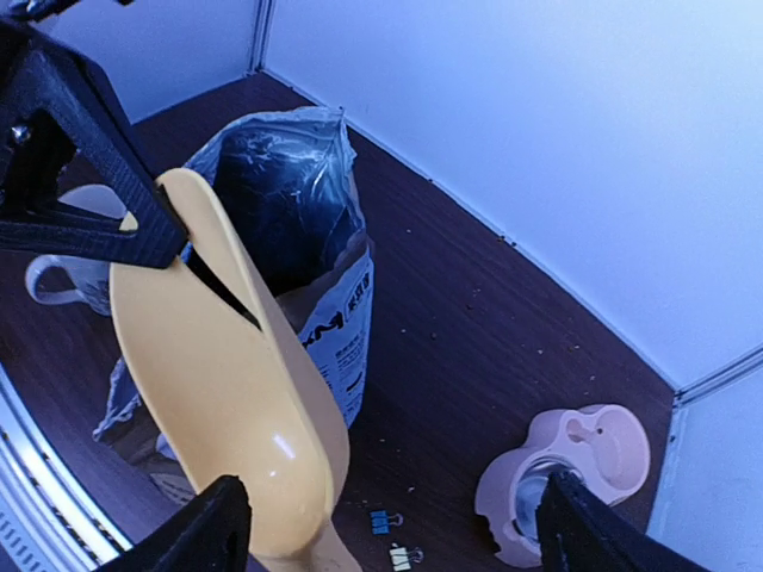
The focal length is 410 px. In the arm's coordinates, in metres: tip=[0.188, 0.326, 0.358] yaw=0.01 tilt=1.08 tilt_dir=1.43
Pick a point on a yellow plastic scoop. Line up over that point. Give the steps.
Yellow plastic scoop: at (234, 392)
Going straight down, the gripper lands at: (301, 530)
Offset right in the image ≈ -0.047 m
Offset up in the image ≈ 0.034 m
Image right, in the arm's axes = (cos(yaw), sin(yaw)) = (cos(0.01), sin(0.01)) = (1.000, 0.010)
Image up, in the arm's axes = (-sin(yaw), cos(yaw)) = (-0.010, 1.000)
Move = offset right × image right + offset up × image up = -0.047 × (1.000, 0.010) + 0.034 × (-0.010, 1.000) = (-0.047, 0.034) m
Goal = tip + move = (0.188, 0.326) + (-0.047, 0.034) = (0.141, 0.360) m
Length of the move = √((-0.047)² + 0.034²) = 0.058 m
Lined up before the move (within 0.02 m)? 0.058 ≥ 0.02, so no
